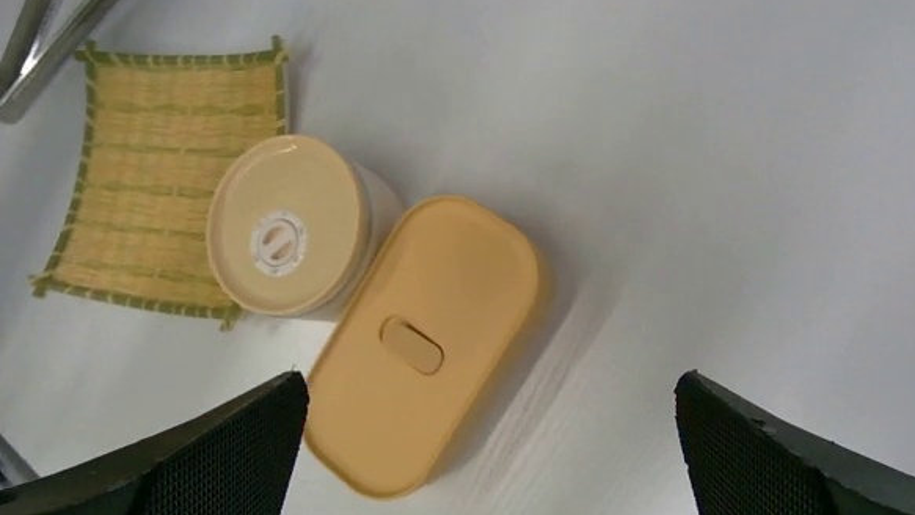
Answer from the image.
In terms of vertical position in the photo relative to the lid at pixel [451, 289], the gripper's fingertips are further down.
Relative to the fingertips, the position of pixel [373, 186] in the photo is higher.
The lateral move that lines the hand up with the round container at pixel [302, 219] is 121 millimeters to the left.
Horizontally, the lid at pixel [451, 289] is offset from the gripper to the left.
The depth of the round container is 384 millimeters.
